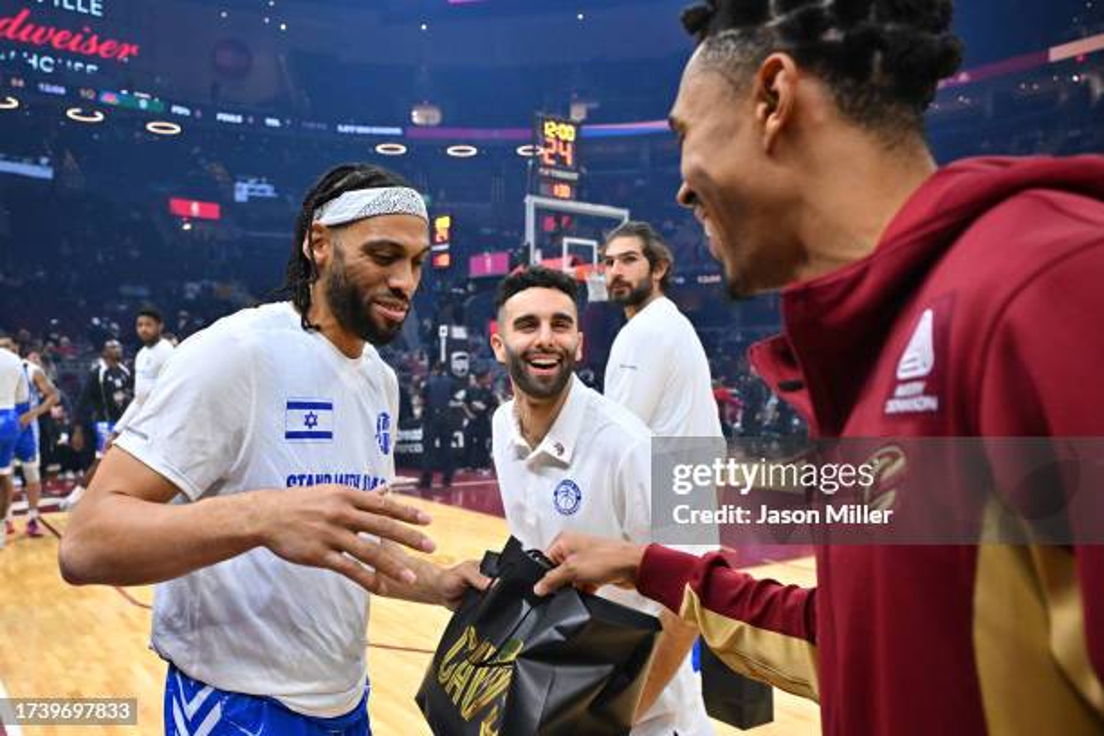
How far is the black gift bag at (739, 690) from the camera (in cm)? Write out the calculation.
Endpoints: (700, 639), (771, 722)
True size ≈ 38.5 cm
Apparent size = √((771 - 700)² + (722 - 639)²) = 109 px
Focal length ≈ 830 px
Distance from the camera = focal length × true size / apparent size = 830 × 38.5 / 109 = 293.2 cm
